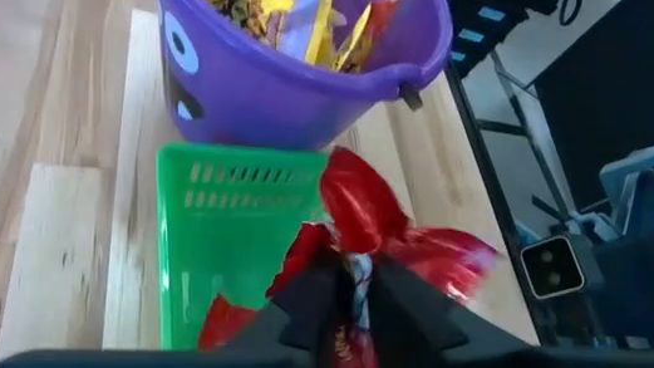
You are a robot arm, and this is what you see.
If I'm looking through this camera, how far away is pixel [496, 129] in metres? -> 1.998 m
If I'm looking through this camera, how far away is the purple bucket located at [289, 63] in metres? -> 0.163 m
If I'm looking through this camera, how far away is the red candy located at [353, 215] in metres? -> 0.105 m
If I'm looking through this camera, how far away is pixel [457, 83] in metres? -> 0.457 m
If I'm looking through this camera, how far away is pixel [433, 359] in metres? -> 0.060 m
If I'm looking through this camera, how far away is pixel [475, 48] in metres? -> 0.698 m
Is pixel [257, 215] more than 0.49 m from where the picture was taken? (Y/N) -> N
